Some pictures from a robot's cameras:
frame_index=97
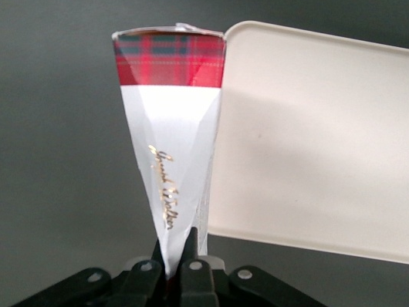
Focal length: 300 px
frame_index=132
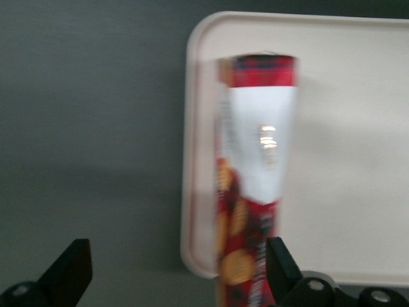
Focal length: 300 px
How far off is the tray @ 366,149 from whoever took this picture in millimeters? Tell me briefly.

Roughly 301 millimeters from the viewpoint.

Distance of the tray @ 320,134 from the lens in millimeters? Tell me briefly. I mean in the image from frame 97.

It's roughly 375 millimeters from the lens.

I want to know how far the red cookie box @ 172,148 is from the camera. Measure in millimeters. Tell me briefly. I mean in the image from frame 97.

Looks like 129 millimeters.

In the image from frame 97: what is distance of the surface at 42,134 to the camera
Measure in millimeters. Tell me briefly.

Close to 371 millimeters.

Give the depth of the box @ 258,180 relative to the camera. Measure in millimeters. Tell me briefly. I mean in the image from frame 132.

Approximately 201 millimeters.

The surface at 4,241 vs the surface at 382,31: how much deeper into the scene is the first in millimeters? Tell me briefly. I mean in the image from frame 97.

The surface at 4,241 is farther by 60 millimeters.

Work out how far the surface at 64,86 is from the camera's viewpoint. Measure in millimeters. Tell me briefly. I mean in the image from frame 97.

The surface at 64,86 sits about 357 millimeters away.

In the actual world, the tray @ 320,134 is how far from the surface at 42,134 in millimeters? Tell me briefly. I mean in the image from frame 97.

I get 348 millimeters.

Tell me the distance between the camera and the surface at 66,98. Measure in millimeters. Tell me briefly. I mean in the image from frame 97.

The surface at 66,98 sits about 361 millimeters away.

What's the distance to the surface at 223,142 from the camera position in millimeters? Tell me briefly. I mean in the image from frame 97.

Close to 374 millimeters.

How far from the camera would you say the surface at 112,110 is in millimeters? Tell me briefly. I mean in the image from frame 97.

It's 365 millimeters away.

